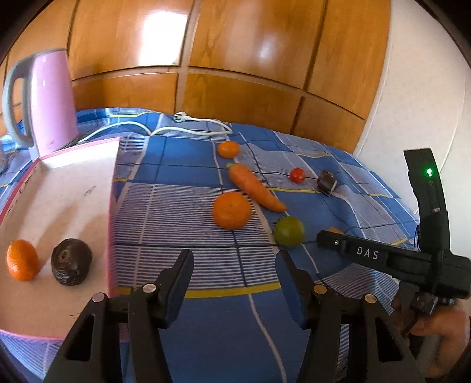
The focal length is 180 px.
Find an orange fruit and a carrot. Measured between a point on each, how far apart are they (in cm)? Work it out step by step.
Orange fruit: at (231, 209), depth ≈ 18.1 cm
Carrot: at (241, 174), depth ≈ 25.2 cm
Difference across the image ≈ 4.8 cm
Depth difference = 25.2 - 18.1 = 7.1 cm
Distance = √(difference across the image² + depth difference²) = √(4.8² + 7.1²) = 8.6 cm
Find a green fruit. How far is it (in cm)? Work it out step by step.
Pixel: (288, 233)
Opposite edges: (287, 246), (290, 216)
Span in the image = √((290 - 287)² + (246 - 216)²) = 30 px
Physical span ≈ 3.2 cm
Depth = focal length · physical span / span in the image = 180 · 3.2 / 30 = 19.2 cm
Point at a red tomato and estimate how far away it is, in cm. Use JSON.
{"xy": [298, 176], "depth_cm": 30.5}
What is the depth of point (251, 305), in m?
0.131
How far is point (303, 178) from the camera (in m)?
0.311
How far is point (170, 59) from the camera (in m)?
0.346
